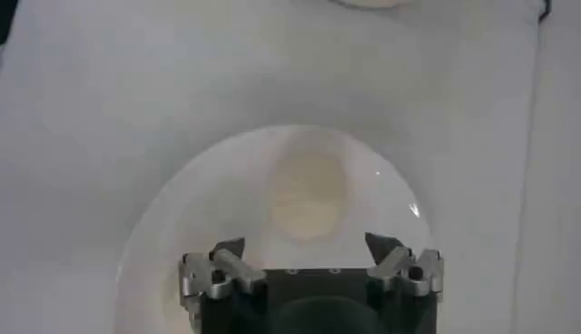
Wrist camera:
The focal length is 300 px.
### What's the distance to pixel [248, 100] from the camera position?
about 301 millimeters

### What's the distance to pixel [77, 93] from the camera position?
about 252 millimeters

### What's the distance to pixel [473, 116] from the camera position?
about 386 millimeters

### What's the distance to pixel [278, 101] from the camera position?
about 310 millimeters

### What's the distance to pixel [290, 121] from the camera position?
about 314 millimeters

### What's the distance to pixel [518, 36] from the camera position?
about 418 millimeters

